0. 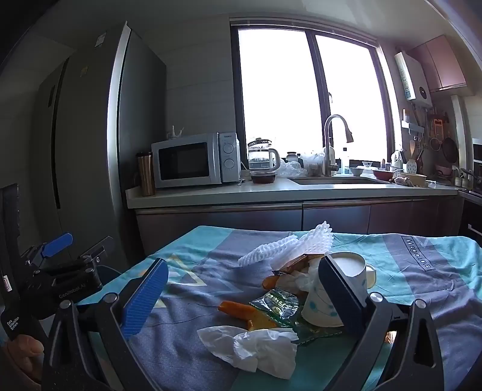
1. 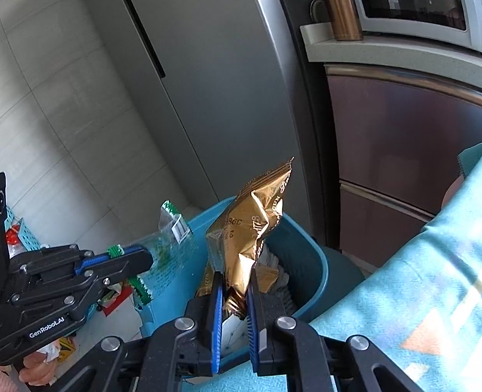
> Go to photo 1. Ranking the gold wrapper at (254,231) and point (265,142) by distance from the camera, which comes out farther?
Point (265,142) is further away.
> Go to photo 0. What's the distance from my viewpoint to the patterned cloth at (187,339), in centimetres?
I'd say 18.4 cm.
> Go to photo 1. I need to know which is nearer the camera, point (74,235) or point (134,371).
Point (134,371) is the nearer one.
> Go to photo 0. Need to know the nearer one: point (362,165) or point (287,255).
The closer one is point (287,255).
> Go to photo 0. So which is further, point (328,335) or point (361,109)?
Point (361,109) is deeper.
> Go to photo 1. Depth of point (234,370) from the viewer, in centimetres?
11.7 cm.
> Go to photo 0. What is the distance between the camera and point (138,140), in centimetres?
Maybe 81.2 cm.
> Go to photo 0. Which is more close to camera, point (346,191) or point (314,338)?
That's point (314,338).
